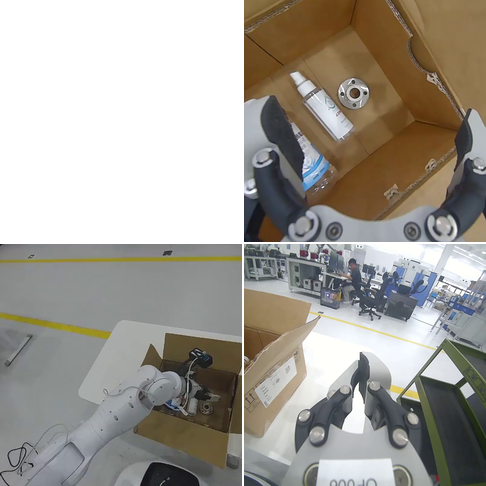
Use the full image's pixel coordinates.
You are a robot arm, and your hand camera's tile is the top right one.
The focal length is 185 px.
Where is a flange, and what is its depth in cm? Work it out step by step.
Position in the image: (354, 93)
Opposite edges: (345, 80), (361, 107)
Apparent span = √((361 - 345)² + (107 - 80)²) = 31 px
Real span ≈ 5.6 cm
Distance from the camera = focal length · real span / apparent span = 185 · 5.6 / 31 = 33.4 cm
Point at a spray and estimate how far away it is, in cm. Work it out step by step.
Position in the image: (324, 112)
Opposite edges: (293, 72), (346, 136)
Apparent span = √((346 - 293)² + (136 - 72)²) = 83 px
Real span ≈ 13.6 cm
Distance from the camera = focal length · real span / apparent span = 185 · 13.6 / 83 = 30.3 cm
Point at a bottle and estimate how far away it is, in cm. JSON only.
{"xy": [314, 166], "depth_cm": 27.0}
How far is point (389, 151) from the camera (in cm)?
31.5
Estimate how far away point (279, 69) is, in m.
0.311
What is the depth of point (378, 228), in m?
0.056
